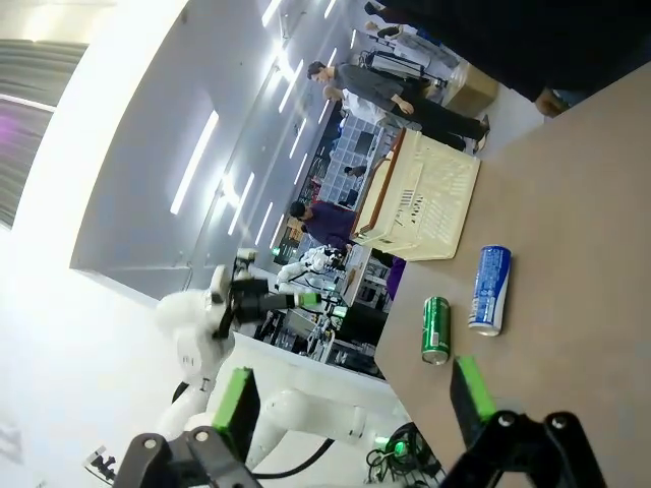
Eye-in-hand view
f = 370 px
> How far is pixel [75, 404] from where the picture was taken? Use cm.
131.8 cm
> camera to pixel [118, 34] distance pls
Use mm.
1745 mm
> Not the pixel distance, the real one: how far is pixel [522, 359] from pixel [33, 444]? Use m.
2.082 m
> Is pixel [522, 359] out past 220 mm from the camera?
yes
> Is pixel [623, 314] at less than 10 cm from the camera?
no
